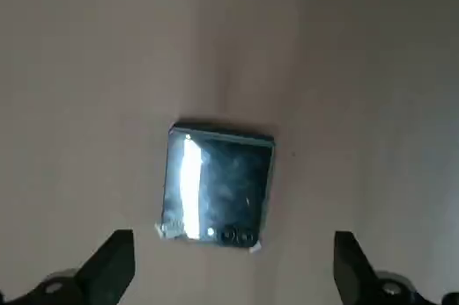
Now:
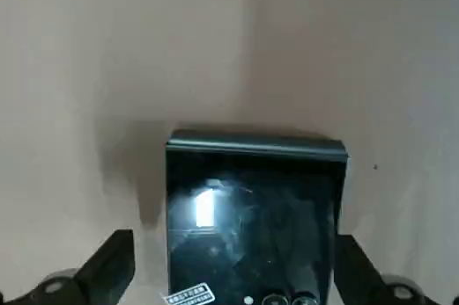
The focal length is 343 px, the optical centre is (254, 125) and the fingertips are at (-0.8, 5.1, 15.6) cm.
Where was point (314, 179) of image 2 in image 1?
[254, 157]
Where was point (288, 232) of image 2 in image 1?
[238, 189]
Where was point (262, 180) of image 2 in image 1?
[225, 157]
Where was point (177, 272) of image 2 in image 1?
[168, 211]
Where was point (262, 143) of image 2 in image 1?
[226, 135]
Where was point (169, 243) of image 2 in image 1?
[165, 193]
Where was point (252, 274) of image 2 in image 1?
[214, 215]
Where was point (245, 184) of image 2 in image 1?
[215, 158]
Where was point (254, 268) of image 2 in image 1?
[216, 211]
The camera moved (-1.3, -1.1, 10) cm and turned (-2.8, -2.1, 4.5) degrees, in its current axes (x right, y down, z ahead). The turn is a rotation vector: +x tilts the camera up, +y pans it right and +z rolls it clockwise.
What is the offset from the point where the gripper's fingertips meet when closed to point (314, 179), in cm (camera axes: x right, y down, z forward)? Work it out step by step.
Match in image 1: (254, 157)
Lens distortion: small
Without the rotation = (254, 157) rotated by (2.8, 2.1, -4.5) degrees = (268, 140)
Shift in x = 268 - 314 = -46 px
Pixels from centre = 268 - 254 = 14 px
Depth = (focal length * move right - pixels from centre * move ahead) / shift = (343 * (-1.3) - 14 * 10) / (-46) = (-445.9 - 140) / (-46) = -585.9 / (-46) = 12.7 cm
Right of the camera = (x - centre x) * depth / focal length = (314 - 254) * 12.7 / 343 = 2.2 cm
Down from the camera = (y - centre y) * depth / focal length = (179 - 125) * 12.7 / 343 = 2.0 cm
From the fingertips = (right, down, depth) - fingertips = (2.2, 2.0, 12.7) - (-0.8, 5.1, 15.6) = (3.0, -3.1, -2.9) cm
If I closed now, would that point be between the fingertips? no
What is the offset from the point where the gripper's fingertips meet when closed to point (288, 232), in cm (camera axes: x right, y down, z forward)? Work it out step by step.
Match in image 1: (238, 189)
Lens distortion: small
Without the rotation = (238, 189) rotated by (2.8, 2.1, -4.5) degrees = (255, 172)
Shift in y = 172 - 232 = -60 px
Pixels from centre = 172 - 125 = 47 px
Depth = (focal length * move down - pixels from centre * move ahead) / shift = (343 * (-1.1) - 47 * 10) / (-60) = (-377.3 - 470) / (-60) = -847.3 / (-60) = 14.1 cm
Right of the camera = (x - centre x) * depth / focal length = (288 - 254) * 14.1 / 343 = 1.4 cm
Down from the camera = (y - centre y) * depth / focal length = (232 - 125) * 14.1 / 343 = 4.4 cm
From the fingertips = (right, down, depth) - fingertips = (1.4, 4.4, 14.1) - (-0.8, 5.1, 15.6) = (2.2, -0.7, -1.5) cm
If I closed now, would that point be between the fingertips? maybe
